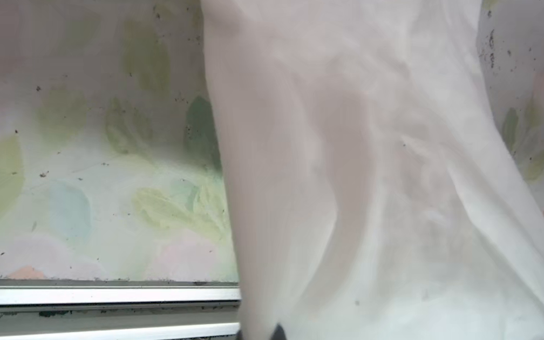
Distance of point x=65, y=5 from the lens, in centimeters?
15.4

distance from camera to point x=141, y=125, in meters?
0.186

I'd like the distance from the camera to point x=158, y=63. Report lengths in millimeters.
182

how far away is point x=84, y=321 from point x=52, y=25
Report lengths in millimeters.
148

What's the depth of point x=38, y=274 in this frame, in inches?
7.2

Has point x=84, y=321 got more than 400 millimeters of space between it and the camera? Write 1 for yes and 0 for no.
0

